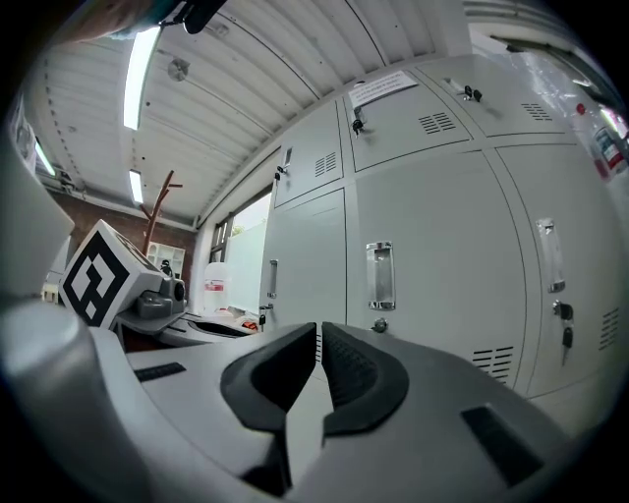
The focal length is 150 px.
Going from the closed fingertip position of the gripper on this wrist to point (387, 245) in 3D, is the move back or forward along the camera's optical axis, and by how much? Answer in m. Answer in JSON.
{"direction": "forward", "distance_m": 0.129}

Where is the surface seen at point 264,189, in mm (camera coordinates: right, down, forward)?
(-816, -965, 2197)

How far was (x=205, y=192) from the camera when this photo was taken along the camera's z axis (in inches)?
100.36

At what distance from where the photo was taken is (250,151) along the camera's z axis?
1.790 m

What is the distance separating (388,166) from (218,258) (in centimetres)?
360.9

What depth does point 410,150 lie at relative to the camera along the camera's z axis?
236 mm

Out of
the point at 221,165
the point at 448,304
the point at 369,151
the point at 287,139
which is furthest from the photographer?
the point at 221,165

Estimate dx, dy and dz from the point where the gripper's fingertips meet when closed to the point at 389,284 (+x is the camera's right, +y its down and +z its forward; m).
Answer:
(0.124, 0.002, 0.113)

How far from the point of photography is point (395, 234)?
230 millimetres

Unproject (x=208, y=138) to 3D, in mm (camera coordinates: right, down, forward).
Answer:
(-1418, -1478, 1427)

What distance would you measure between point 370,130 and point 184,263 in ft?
15.844

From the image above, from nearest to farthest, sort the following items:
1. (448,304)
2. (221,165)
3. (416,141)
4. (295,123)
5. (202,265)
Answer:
(448,304)
(416,141)
(295,123)
(221,165)
(202,265)

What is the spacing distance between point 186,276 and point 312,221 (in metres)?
4.667

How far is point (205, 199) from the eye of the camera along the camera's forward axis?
2.810m

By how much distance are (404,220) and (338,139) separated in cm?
31.5

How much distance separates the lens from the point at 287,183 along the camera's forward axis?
46.8cm

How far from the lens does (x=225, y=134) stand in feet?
4.707

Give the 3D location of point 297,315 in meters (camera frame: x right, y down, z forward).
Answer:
(-0.043, 0.151, 0.321)

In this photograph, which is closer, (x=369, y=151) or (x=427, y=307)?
(x=427, y=307)

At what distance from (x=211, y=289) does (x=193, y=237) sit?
354.5cm

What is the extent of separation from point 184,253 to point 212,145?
3.210 meters

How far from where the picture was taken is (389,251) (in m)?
0.231

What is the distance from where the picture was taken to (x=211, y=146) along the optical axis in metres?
1.573

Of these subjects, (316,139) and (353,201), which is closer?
(353,201)

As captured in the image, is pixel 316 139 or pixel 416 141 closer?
pixel 416 141

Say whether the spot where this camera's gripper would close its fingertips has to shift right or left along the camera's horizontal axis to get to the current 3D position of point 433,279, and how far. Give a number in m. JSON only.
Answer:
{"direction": "right", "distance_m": 0.177}

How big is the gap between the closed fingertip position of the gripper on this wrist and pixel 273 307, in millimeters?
310
